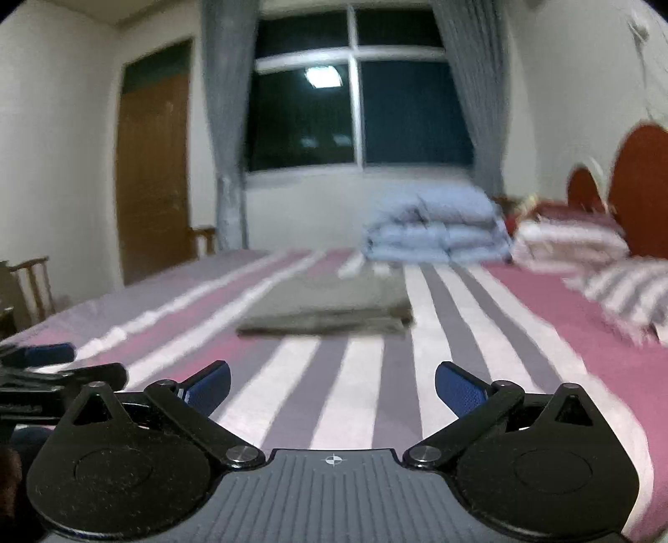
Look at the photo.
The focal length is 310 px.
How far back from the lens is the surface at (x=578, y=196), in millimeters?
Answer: 1069 millimeters
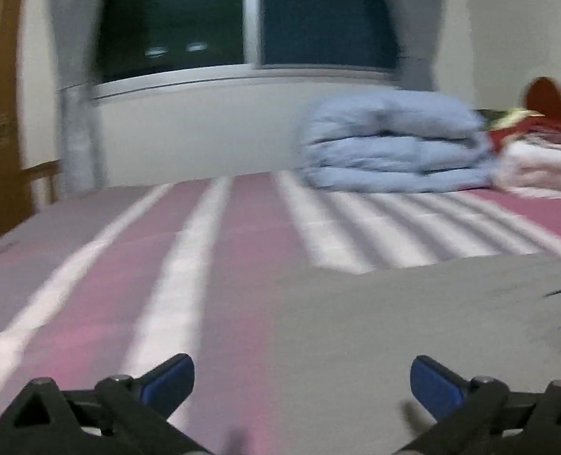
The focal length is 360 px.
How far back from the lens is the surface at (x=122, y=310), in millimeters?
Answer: 338 millimeters
